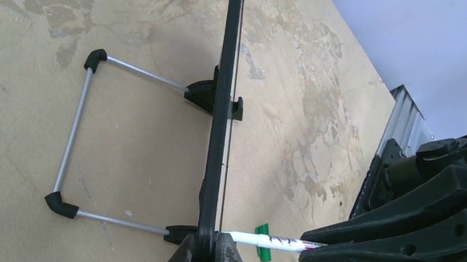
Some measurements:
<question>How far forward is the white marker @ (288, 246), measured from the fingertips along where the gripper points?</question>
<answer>Around 6 centimetres to go.</answer>
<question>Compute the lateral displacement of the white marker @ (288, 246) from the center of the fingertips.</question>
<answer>My estimate is 5 centimetres to the right.</answer>
